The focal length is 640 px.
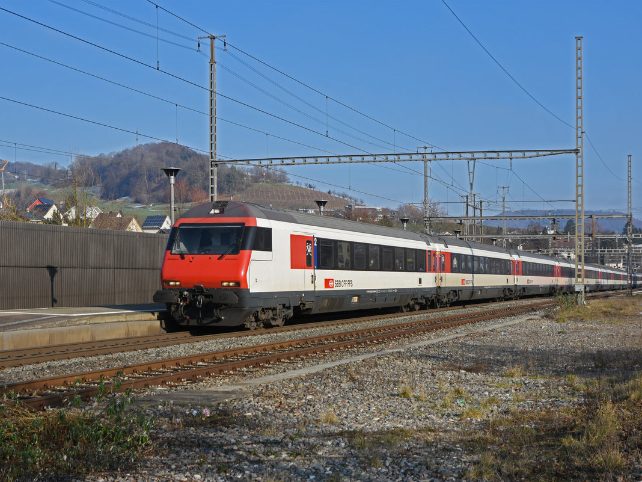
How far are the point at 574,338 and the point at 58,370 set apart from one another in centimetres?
1297

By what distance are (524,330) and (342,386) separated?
38.4 ft

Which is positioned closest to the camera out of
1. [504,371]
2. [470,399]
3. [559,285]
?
[470,399]

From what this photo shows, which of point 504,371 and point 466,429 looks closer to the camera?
point 466,429

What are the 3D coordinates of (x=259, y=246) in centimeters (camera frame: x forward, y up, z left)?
(1674, -14, 158)

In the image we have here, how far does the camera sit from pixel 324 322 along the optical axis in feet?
68.0

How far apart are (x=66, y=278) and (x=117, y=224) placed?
40.9 m

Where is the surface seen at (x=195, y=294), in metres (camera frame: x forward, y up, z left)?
(16.54, -1.37, 3.20)

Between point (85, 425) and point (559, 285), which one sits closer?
point (85, 425)

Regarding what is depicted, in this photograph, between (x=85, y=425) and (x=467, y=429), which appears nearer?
(x=85, y=425)

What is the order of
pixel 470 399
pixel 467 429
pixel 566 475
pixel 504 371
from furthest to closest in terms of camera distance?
1. pixel 504 371
2. pixel 470 399
3. pixel 467 429
4. pixel 566 475

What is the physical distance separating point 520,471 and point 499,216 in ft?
146

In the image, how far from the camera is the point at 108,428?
6.07 meters

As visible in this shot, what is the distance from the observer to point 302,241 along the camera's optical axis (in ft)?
61.2

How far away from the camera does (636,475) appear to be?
209 inches

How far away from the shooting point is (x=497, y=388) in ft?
32.8

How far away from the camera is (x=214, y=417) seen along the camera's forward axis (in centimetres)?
767

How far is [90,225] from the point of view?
4081cm

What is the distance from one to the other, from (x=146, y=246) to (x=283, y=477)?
23148mm

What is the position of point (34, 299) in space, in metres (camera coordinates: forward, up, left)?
(22.38, -2.01, 9.85)

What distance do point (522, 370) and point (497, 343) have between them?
4.89 m

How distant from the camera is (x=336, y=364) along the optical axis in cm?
1222

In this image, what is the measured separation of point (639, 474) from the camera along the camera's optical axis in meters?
5.34
